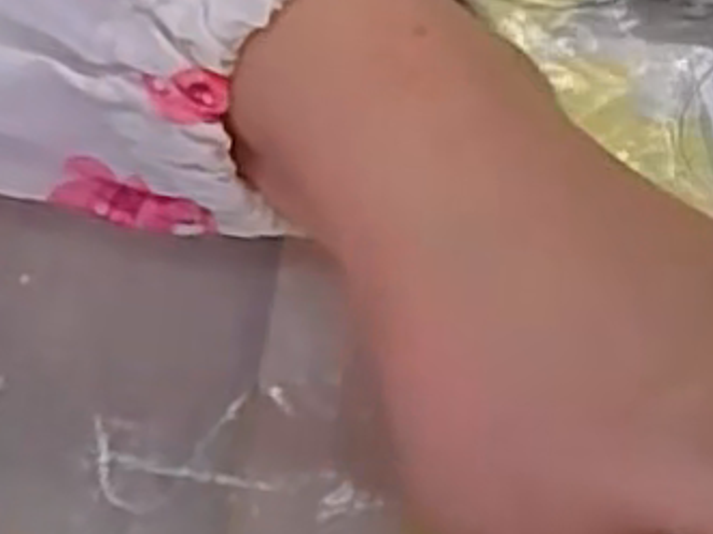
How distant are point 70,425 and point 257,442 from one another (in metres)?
0.03

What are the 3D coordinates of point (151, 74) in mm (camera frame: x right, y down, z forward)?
(-29, -27, 198)

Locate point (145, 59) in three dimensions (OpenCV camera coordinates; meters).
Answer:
(-0.029, -0.029, 0.197)

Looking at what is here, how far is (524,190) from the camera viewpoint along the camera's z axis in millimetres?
177

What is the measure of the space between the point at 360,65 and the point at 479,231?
0.092 feet

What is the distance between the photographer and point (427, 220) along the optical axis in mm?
177

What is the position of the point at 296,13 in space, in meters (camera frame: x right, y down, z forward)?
(-0.008, -0.035, 0.190)

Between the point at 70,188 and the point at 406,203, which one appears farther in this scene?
the point at 70,188

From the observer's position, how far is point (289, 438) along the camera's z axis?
23.2 cm

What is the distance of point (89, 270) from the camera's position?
0.26 m

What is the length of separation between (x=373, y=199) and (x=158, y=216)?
5.7 cm

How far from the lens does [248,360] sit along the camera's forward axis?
0.789 feet

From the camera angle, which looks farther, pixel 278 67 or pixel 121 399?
pixel 121 399

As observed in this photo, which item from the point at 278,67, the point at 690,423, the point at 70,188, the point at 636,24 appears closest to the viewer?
the point at 690,423

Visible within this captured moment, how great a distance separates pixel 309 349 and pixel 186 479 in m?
0.03

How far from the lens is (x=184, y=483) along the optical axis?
0.764 feet

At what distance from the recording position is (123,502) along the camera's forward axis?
231mm

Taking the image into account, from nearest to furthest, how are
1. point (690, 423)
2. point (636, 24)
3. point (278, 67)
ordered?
point (690, 423) → point (278, 67) → point (636, 24)

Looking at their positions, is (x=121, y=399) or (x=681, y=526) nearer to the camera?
(x=681, y=526)

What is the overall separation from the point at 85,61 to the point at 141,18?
13 mm

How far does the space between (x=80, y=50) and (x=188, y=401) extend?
0.07 meters

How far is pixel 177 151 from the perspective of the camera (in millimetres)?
204

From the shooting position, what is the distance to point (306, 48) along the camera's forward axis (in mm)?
189
